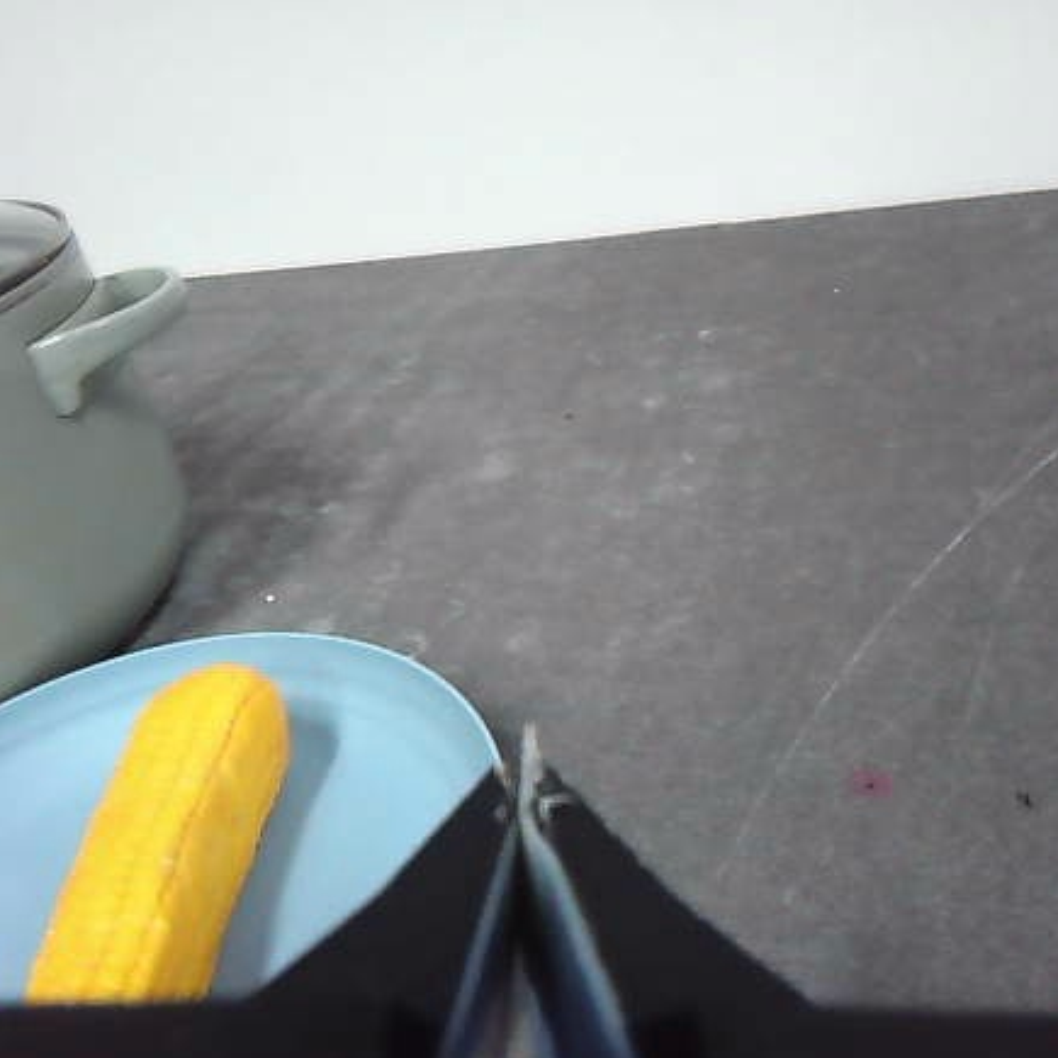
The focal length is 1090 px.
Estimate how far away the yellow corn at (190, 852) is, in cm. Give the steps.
Real size ≈ 4.0 cm
Opposite edges: (93, 818), (247, 872)
Size in the image = √((247 - 93)² + (872 - 818)²) = 163 px
Depth = focal length × real size / size in the image = 1090 × 4.0 / 163 = 26.7 cm
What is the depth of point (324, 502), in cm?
48.9
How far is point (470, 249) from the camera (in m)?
0.794
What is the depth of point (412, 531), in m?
0.454
